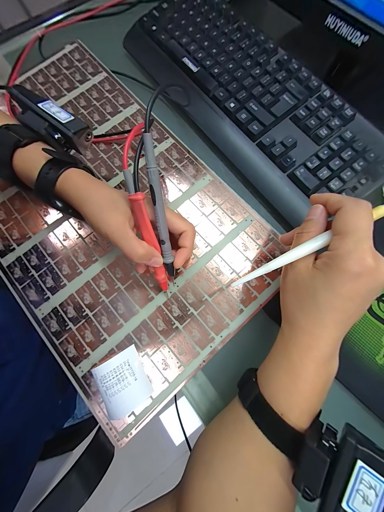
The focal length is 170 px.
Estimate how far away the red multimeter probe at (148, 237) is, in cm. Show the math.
Edges: (128, 169), (164, 291)
Real span ≈ 12.9 cm
Span in the image = √((164 - 128)² + (291 - 169)²) = 127 px
Depth = focal length × real span / span in the image = 170 × 12.9 / 127 = 17.3 cm
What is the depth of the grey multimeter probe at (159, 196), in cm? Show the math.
Edges: (145, 132), (170, 276)
Real span ≈ 13.7 cm
Span in the image = √((170 - 145)² + (276 - 132)²) = 146 px
Depth = focal length × real span / span in the image = 170 × 13.7 / 146 = 16.0 cm
